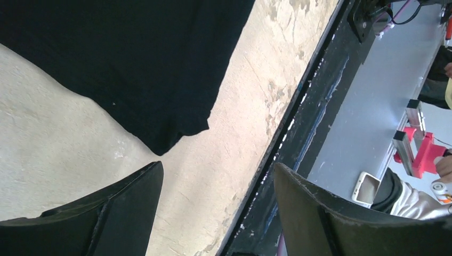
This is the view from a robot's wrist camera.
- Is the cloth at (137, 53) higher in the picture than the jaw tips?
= yes
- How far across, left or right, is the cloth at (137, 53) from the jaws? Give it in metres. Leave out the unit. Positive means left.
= +0.07
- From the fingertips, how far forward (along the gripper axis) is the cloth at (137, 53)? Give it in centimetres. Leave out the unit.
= 9
